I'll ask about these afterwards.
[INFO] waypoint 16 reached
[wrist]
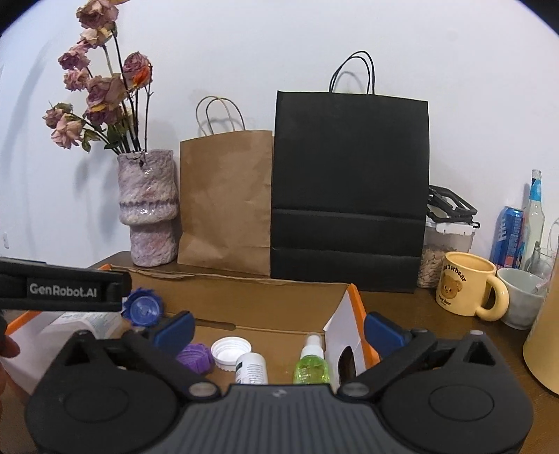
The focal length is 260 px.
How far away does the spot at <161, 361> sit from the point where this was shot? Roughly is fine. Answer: 0.07 m
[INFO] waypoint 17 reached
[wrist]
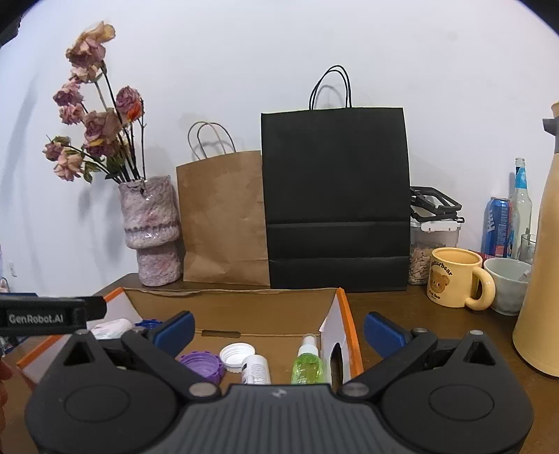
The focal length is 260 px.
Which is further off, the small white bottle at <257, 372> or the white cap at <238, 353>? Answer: the white cap
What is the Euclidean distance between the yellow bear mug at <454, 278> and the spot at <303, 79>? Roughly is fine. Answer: 0.49 m
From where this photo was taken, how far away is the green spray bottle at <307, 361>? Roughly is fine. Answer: 0.25 m
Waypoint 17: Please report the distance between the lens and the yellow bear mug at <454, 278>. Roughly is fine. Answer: 0.34 m
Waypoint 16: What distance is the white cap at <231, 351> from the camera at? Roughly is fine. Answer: 0.25 m
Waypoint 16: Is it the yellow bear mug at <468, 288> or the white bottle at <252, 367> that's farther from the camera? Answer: the yellow bear mug
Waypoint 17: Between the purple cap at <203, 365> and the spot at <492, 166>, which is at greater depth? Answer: the spot at <492, 166>
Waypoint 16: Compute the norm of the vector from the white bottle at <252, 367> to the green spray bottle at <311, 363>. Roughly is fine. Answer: 0.05 m
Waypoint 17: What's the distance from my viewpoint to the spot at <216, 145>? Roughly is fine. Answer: 0.54 m
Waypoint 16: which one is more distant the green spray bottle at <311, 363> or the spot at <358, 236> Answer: the spot at <358, 236>
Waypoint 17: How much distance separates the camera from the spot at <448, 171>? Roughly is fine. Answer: 0.47 m
